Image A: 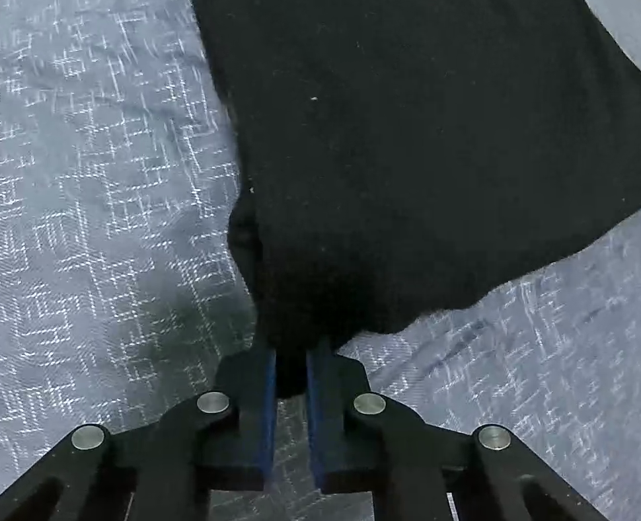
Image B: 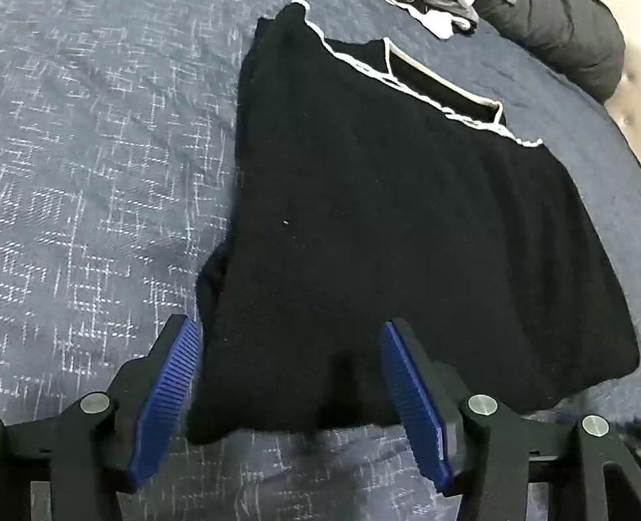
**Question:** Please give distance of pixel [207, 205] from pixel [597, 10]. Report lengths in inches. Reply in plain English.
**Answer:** Taking depth into account, pixel [207, 205] and pixel [597, 10] are 47.7 inches apart.

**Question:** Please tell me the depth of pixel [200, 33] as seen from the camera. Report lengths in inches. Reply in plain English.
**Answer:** The depth of pixel [200, 33] is 9.7 inches.

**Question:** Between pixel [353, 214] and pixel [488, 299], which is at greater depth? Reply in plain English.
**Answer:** Given pixel [353, 214] and pixel [488, 299], the farther one from the lens is pixel [488, 299].

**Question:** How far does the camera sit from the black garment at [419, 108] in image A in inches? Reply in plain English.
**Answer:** Along the camera's viewing axis, the black garment at [419, 108] in image A is 7.8 inches out.

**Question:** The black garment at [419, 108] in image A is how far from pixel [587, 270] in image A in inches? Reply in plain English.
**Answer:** Between pixel [587, 270] in image A and the black garment at [419, 108] in image A, the distance is 6.3 inches.

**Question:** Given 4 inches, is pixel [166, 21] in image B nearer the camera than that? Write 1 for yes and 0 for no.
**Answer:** 0

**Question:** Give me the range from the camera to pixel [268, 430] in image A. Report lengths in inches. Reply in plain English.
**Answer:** The depth of pixel [268, 430] in image A is 3.1 inches.

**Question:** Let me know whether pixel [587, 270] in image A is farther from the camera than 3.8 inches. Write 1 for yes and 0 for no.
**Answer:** 1

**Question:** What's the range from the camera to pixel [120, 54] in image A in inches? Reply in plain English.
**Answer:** Measured from the camera, pixel [120, 54] in image A is 6.7 inches away.

